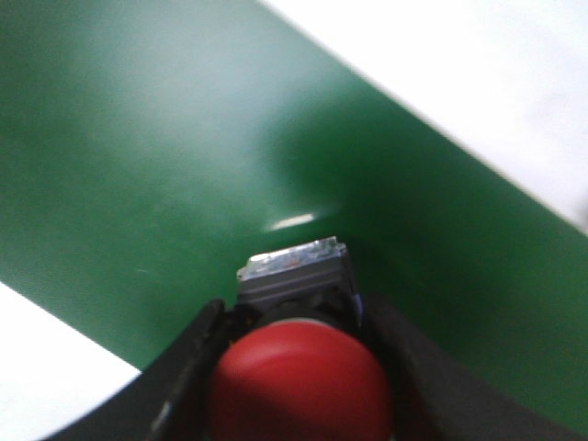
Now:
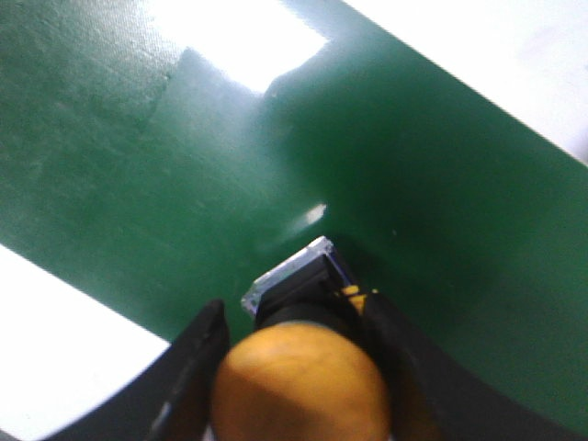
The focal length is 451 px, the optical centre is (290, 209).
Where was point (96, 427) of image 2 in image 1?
on the gripper
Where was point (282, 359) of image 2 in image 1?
moved
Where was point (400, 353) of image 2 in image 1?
on the gripper
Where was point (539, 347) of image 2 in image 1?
[553, 414]
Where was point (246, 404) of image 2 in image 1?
moved
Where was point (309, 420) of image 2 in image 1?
moved
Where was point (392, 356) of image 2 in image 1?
on the gripper
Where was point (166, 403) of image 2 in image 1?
on the gripper
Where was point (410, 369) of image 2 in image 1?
on the gripper
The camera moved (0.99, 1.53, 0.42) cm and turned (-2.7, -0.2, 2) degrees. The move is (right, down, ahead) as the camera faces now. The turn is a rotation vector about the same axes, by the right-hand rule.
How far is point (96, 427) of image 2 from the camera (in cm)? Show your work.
In image 1: it moves with the camera, so can't triangulate
Depth by eye ≈ 6.5 cm
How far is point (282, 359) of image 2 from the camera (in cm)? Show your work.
In image 1: it moved, so can't triangulate
Depth by eye ≈ 8.5 cm
